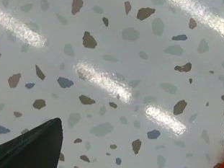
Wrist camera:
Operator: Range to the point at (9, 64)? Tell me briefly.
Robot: That's 34.1 centimetres.
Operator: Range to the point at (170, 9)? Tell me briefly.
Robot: That's 30.1 centimetres.
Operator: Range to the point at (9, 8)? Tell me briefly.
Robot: That's 32.5 centimetres.
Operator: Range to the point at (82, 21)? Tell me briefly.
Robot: That's 31.8 centimetres.
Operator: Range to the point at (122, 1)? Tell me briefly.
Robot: That's 30.6 centimetres.
